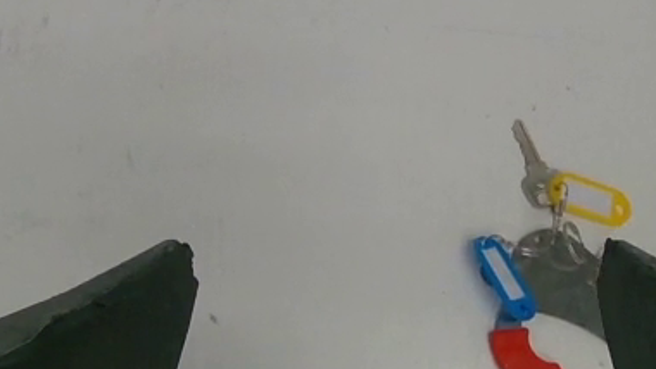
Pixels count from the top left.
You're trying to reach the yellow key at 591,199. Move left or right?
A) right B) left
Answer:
A) right
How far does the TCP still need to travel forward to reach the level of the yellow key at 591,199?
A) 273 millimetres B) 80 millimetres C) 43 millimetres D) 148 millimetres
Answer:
D) 148 millimetres
